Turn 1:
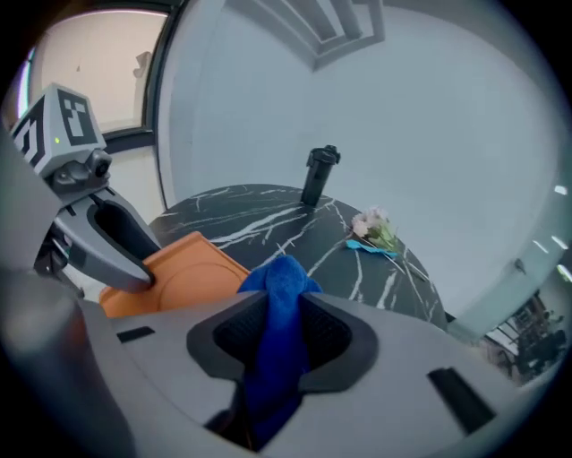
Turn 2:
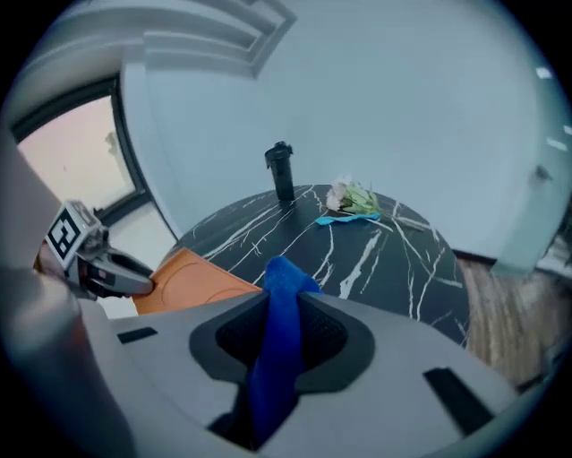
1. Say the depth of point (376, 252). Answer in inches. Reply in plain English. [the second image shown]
It's about 9.6 in away.
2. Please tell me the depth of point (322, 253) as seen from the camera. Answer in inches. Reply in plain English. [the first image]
Roughly 11.6 in from the viewpoint.
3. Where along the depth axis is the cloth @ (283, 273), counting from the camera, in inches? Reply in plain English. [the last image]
Depth: 4.2 in.
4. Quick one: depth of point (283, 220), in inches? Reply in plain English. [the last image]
The depth is 15.9 in.
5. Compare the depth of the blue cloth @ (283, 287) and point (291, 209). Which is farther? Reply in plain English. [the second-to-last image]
Point (291, 209) is more distant.
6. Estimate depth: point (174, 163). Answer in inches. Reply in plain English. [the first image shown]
It's roughly 18.3 in from the lens.
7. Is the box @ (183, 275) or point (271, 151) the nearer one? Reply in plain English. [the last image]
Closer: the box @ (183, 275)
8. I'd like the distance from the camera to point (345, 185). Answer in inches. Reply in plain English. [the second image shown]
It's about 13.8 in away.
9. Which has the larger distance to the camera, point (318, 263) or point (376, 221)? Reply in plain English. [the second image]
My answer is point (376, 221).
